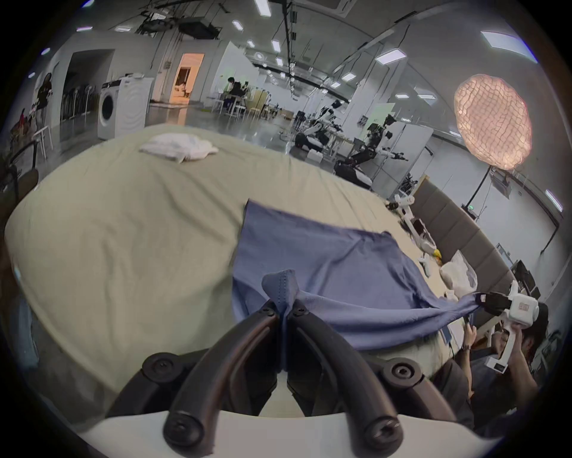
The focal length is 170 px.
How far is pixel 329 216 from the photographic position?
55.1 cm

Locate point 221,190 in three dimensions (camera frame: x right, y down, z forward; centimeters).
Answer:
(-17.4, -10.6, 42.6)

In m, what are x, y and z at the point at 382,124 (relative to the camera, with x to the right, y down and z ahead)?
(1.628, -1.778, 2.204)

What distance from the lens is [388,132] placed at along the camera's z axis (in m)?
2.035

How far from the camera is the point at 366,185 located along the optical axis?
2.622 metres

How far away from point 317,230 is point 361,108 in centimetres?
635.8

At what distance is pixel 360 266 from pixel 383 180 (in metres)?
3.387

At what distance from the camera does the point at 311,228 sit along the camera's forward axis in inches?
17.33

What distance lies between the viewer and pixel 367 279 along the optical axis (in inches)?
14.17

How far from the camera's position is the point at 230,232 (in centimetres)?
32.8

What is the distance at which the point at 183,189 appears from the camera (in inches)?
14.50

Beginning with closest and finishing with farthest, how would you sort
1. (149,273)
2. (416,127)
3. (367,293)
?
(149,273) < (367,293) < (416,127)

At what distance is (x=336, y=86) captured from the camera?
16.995 feet

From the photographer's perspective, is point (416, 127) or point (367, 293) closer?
point (367, 293)

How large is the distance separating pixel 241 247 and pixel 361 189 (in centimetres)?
102.3

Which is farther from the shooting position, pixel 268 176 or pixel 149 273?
pixel 268 176

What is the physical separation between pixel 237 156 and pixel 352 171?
2342 mm

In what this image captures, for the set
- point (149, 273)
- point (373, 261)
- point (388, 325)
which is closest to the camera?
point (149, 273)

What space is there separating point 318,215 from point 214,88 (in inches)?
275.08

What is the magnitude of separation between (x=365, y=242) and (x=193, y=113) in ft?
17.746

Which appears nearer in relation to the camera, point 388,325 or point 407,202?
point 388,325

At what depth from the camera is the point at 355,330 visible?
22.6cm

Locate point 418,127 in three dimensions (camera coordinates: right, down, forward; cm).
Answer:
(248.4, -193.1, 215.5)
